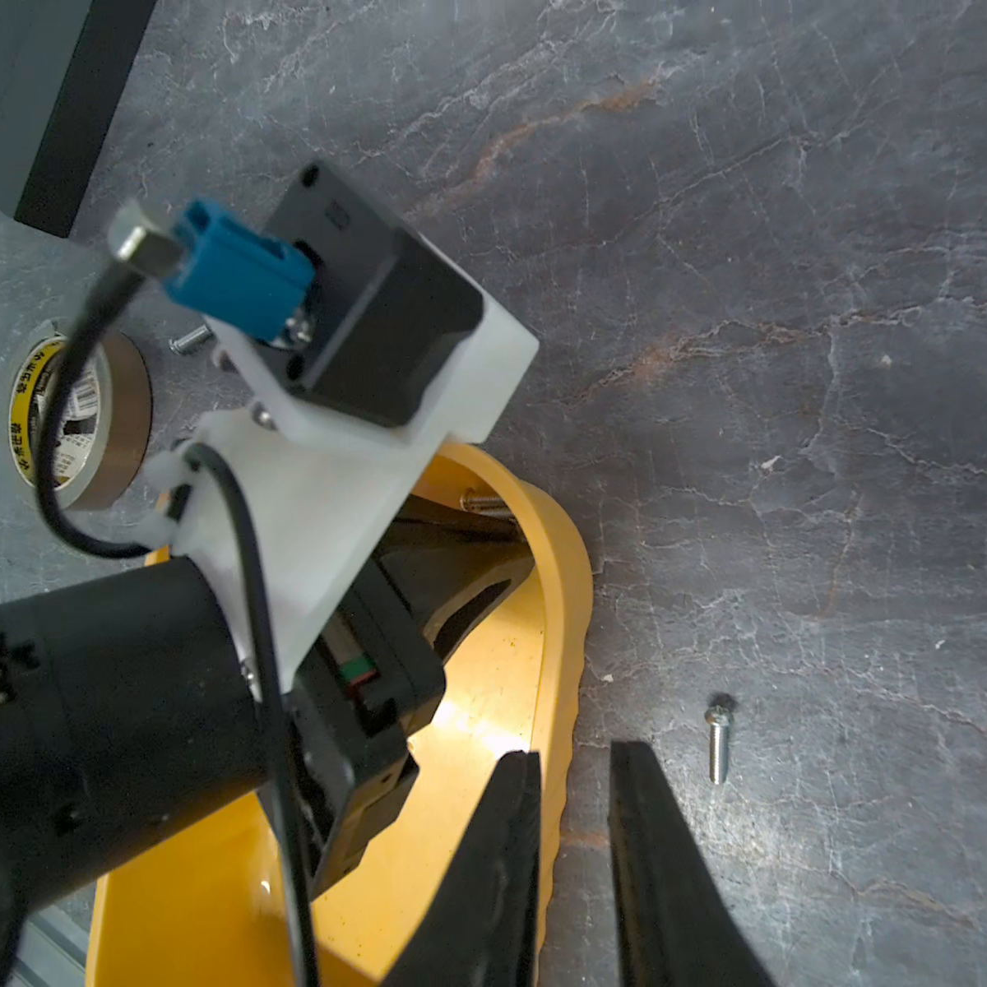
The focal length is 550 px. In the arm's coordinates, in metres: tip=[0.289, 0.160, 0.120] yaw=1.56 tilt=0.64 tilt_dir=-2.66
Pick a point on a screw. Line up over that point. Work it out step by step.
Screw: at (715, 714)
Where the gripper would land: (681, 660)
Error right in the picture: about 0.012 m
Error up in the picture: about -0.015 m
Picture right, in the arm's axes = (cos(yaw), sin(yaw)) = (cos(1.56), sin(1.56)) = (0.011, 1.000)
Picture up, in the arm's axes = (-sin(yaw), cos(yaw)) = (-1.000, 0.011)
Move = error right * picture right + error up * picture up = 0.012 * (0.011, 1.000) + (-0.015) * (-1.000, 0.011) = (0.015, 0.012) m
Target = tip + move = (0.289, 0.160) + (0.015, 0.012) = (0.304, 0.172) m
Distance to move = sqrt(0.015^2 + 0.012^2) = 0.019 m
Already lined up (within 0.02 m)? 0.019 < 0.02, so yes
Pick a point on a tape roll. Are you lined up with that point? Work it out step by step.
Tape roll: at (102, 443)
Where the gripper would land: (681, 660)
Error right in the picture: about -0.297 m
Error up in the picture: about 0.084 m
Picture right, in the arm's axes = (cos(yaw), sin(yaw)) = (cos(1.56), sin(1.56)) = (0.011, 1.000)
Picture up, in the arm's axes = (-sin(yaw), cos(yaw)) = (-1.000, 0.011)
Move = error right * picture right + error up * picture up = -0.297 * (0.011, 1.000) + 0.084 * (-1.000, 0.011) = (-0.087, -0.296) m
Target = tip + move = (0.289, 0.160) + (-0.087, -0.296) = (0.202, -0.136) m
Distance to move = sqrt((-0.087)^2 + (-0.296)^2) = 0.309 m
Lined up (within 0.02 m)? 0.309 >= 0.02, so no
